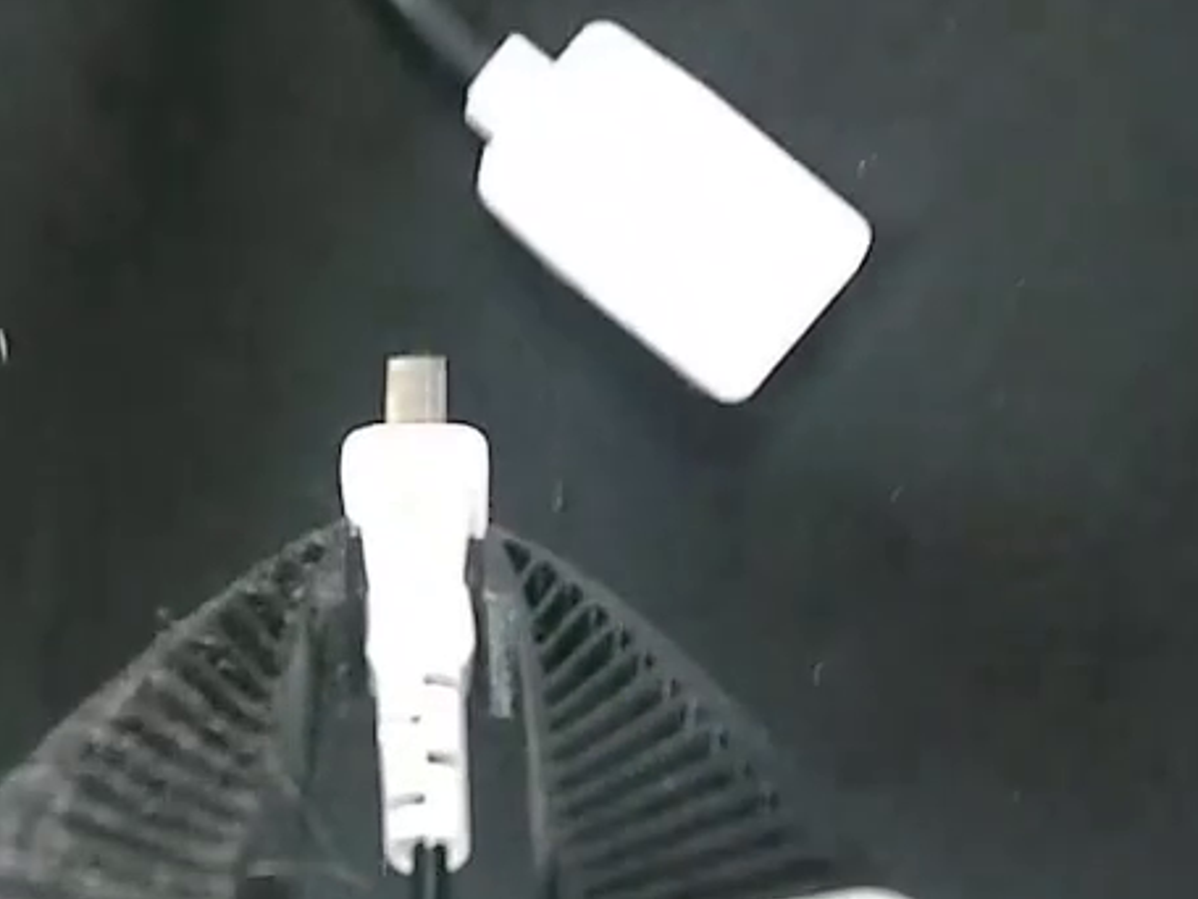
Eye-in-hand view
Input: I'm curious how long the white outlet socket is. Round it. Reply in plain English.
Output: It comes to about 6 centimetres.
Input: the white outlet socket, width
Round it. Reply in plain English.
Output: The white outlet socket: about 3 centimetres.
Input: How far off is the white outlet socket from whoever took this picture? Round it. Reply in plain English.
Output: It's roughly 16 centimetres from the lens.
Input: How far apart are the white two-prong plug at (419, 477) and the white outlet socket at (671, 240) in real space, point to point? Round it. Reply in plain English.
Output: About 5 centimetres.
